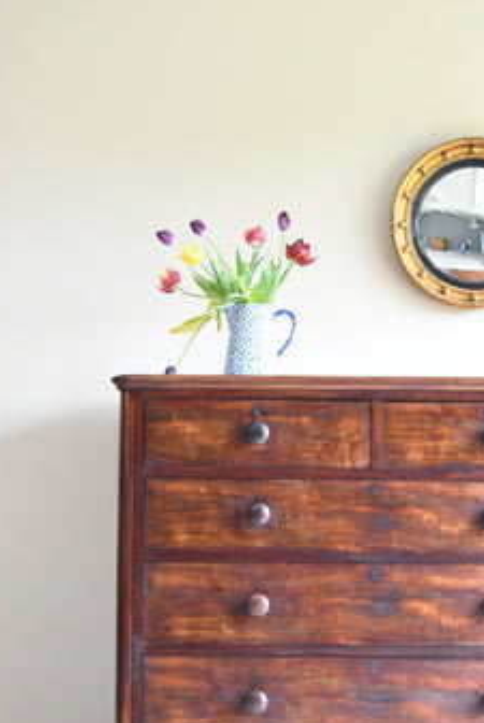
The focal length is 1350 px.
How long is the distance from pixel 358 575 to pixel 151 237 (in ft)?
3.66

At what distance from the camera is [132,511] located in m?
2.89

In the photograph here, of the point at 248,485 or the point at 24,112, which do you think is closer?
the point at 248,485

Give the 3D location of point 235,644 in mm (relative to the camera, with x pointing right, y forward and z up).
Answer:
(-14, 2847, -599)

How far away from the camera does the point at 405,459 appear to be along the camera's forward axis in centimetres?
286

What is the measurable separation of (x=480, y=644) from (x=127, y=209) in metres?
1.44

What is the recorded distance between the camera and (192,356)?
345 cm

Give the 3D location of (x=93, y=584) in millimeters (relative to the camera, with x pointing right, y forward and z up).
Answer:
(-375, 3432, -565)

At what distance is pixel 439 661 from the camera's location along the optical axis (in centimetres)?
282

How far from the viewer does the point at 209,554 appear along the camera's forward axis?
9.43 ft

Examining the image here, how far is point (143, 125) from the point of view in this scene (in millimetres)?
3519

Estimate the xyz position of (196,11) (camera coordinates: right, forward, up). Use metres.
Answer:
(-0.12, 3.54, 0.91)

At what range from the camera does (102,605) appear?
3424 mm

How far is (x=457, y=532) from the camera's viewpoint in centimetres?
285

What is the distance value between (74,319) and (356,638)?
1.16 m

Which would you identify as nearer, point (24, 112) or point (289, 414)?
point (289, 414)

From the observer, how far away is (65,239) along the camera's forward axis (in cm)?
350

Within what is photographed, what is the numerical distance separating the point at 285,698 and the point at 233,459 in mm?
516

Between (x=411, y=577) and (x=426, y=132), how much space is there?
1236 mm

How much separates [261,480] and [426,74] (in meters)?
1.26

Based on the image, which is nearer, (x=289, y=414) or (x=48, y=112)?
(x=289, y=414)
